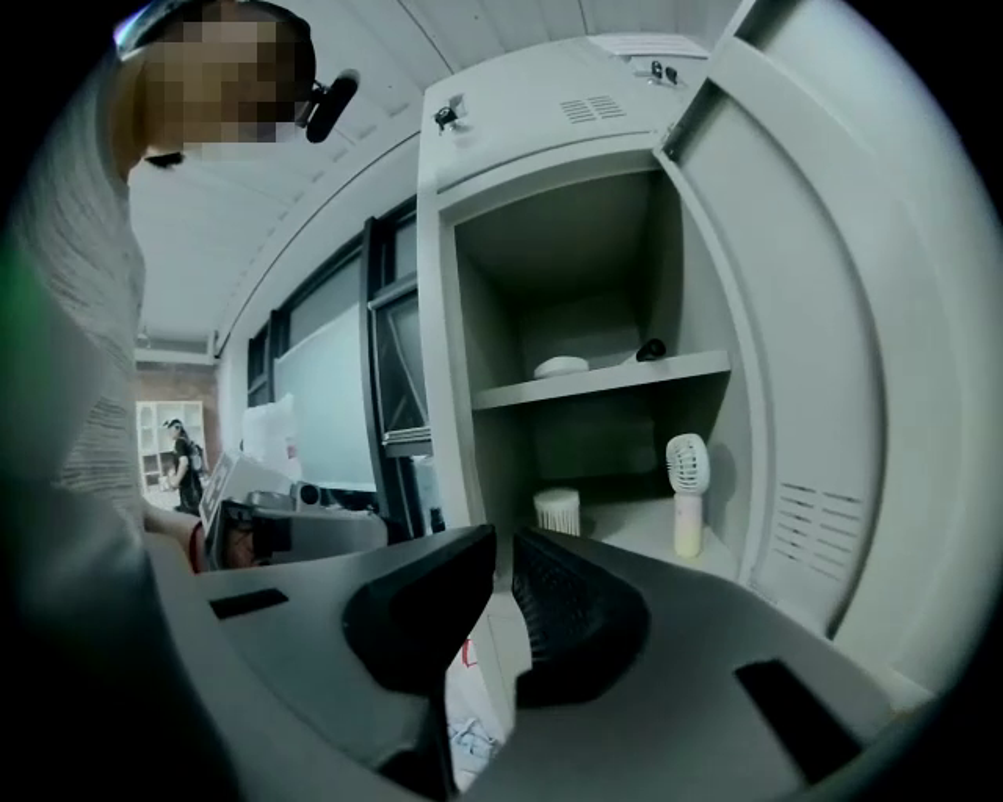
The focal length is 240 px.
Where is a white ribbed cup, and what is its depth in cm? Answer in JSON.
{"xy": [557, 512], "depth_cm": 25.2}
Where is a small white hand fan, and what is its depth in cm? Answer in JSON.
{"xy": [688, 494], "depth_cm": 19.6}
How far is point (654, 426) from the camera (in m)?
0.493
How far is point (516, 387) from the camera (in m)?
0.248
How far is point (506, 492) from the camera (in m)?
0.366
